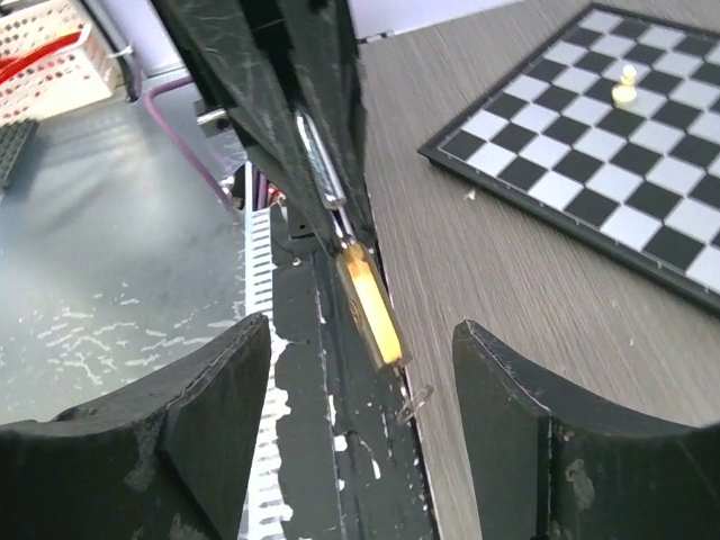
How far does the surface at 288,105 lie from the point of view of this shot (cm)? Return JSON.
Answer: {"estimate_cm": 17.1}
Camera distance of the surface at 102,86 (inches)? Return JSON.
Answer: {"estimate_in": 27.4}
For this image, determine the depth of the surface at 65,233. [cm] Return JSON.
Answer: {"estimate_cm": 56.7}
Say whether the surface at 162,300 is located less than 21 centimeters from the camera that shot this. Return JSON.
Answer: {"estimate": false}
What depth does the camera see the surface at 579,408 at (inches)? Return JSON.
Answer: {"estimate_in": 3.0}
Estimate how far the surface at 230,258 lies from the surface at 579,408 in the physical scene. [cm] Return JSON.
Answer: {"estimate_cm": 44.7}
